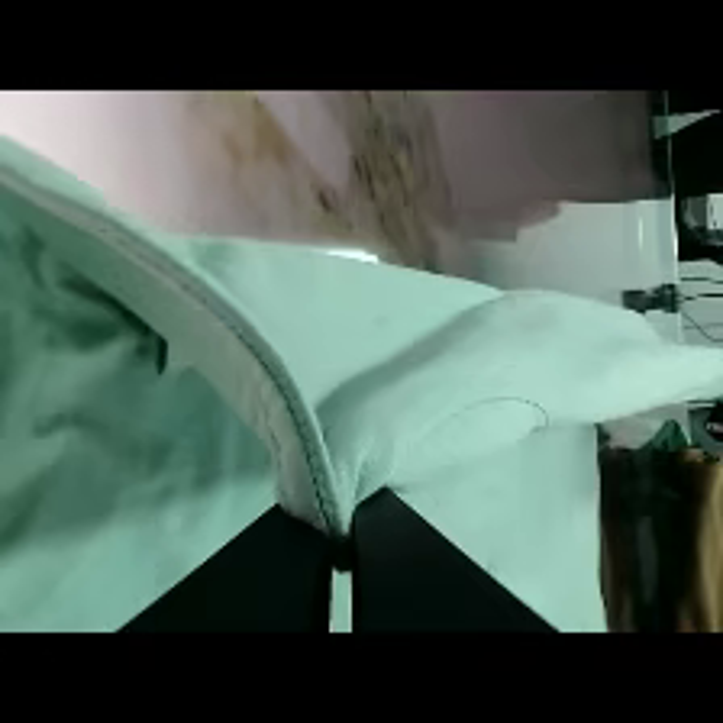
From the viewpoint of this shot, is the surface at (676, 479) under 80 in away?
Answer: Yes.
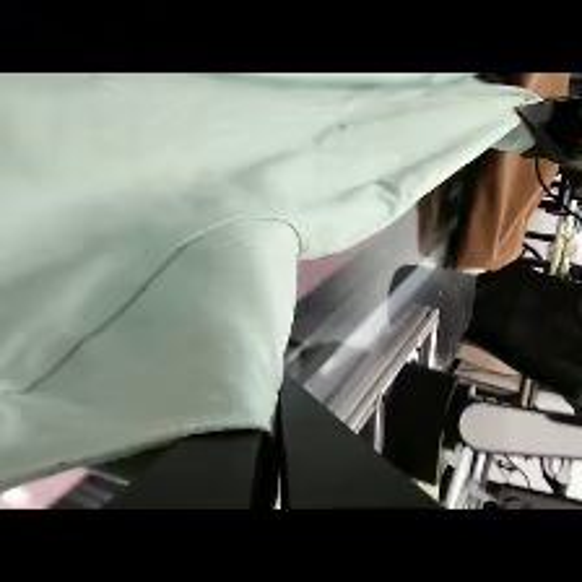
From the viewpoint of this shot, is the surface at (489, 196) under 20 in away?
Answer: No.
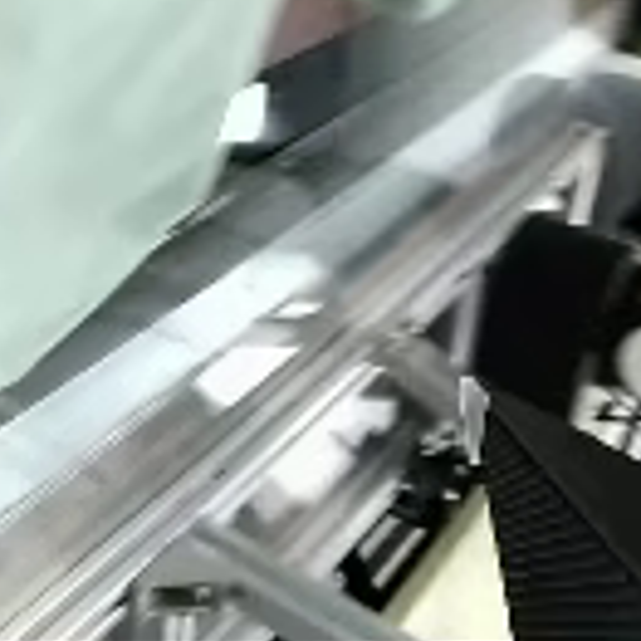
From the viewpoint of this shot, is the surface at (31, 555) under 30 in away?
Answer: Yes.
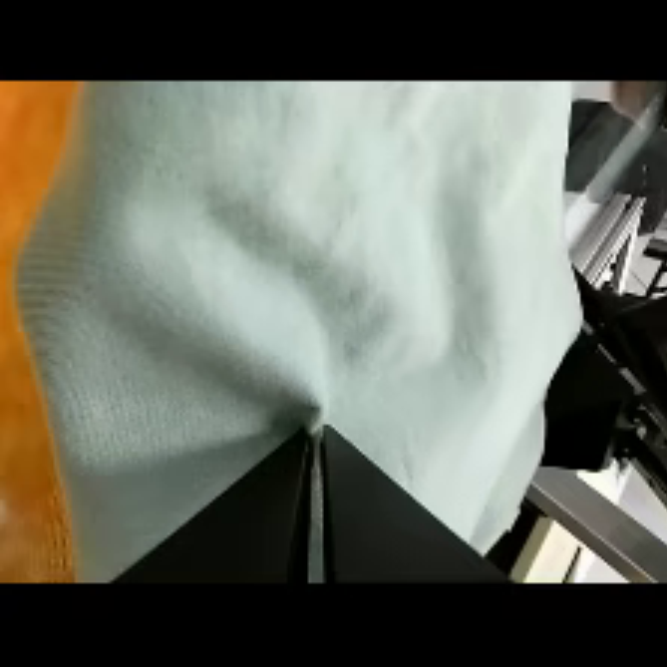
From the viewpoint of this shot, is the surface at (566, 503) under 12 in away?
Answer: No.
